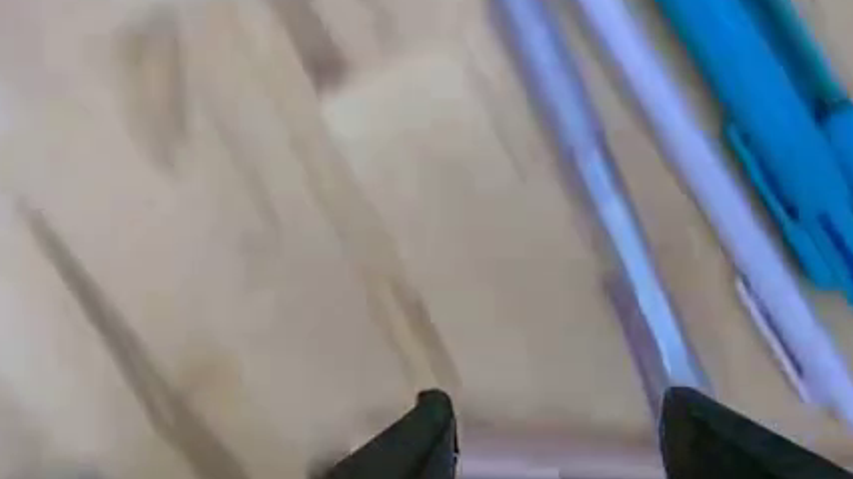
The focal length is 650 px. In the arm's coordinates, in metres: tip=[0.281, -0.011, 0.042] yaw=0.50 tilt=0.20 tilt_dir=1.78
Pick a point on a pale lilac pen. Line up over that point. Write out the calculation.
Pale lilac pen: at (605, 219)
Going straight down, the gripper lands at: (528, 339)
Error right in the image ≈ 0.019 m
Error up in the image ≈ 0.030 m
Image right, in the arm's axes = (cos(yaw), sin(yaw)) = (cos(0.50), sin(0.50)) = (0.878, 0.479)
Image up, in the arm's axes = (-sin(yaw), cos(yaw)) = (-0.479, 0.878)
Move = error right × image right + error up × image up = 0.019 × (0.878, 0.479) + 0.030 × (-0.479, 0.878) = (0.002, 0.035) m
New position = tip + move = (0.281, -0.011) + (0.002, 0.035) = (0.283, 0.024) m
Length of the move = √(0.002² + 0.035²) = 0.035 m
Lined up before moving (within 0.02 m)? 0.035 ≥ 0.02, so no
